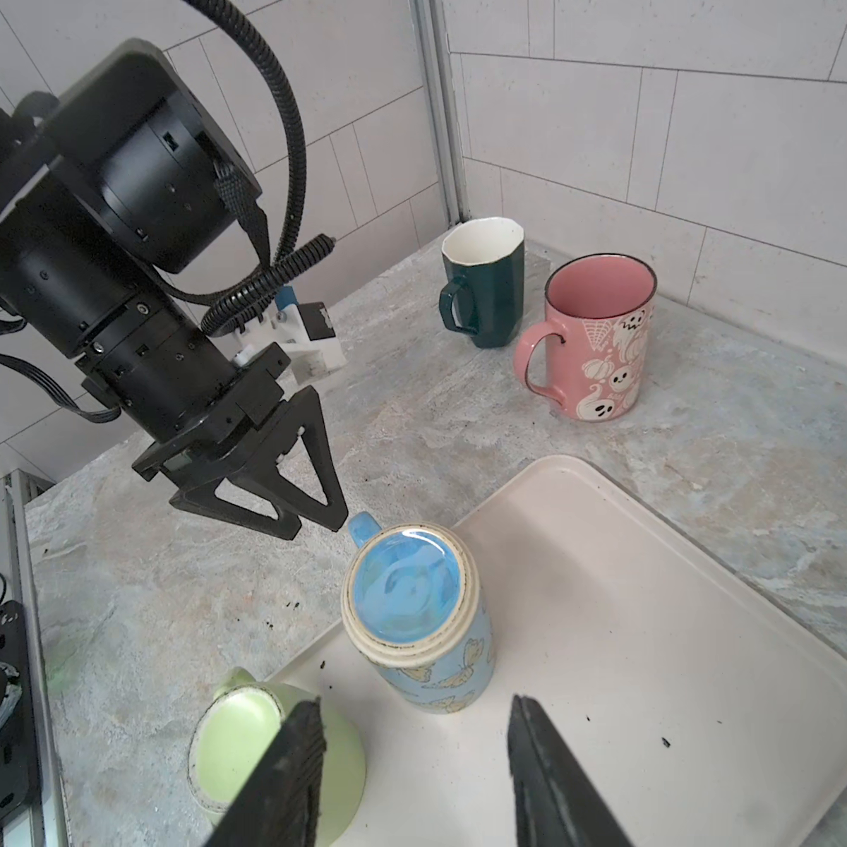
<question>Suppose the pink mug at (601, 289) and the light green mug at (243, 718) traded spots. Would the pink mug at (601, 289) then be farther from the camera than the light green mug at (243, 718)?</question>
<answer>No</answer>
<question>In this photo, which edge of the pink mug at (601, 289) faces toward the light green mug at (243, 718): right or left?</question>
<answer>Left</answer>
<question>When passing the light green mug at (243, 718) over to the pink mug at (601, 289), does the object travel leftward in the photo?</question>
<answer>No</answer>
<question>Using clock directions with 12 straight ahead, is the pale pink tray at (652, 651) nearer 9 o'clock or 3 o'clock for someone in front of the camera facing it?</question>
<answer>9 o'clock</answer>
<question>Suppose scene points in front of the lens get negative z values. Which object's z is the minimum of the two, the light green mug at (243, 718) or the pink mug at (601, 289)?</question>
<answer>The pink mug</answer>
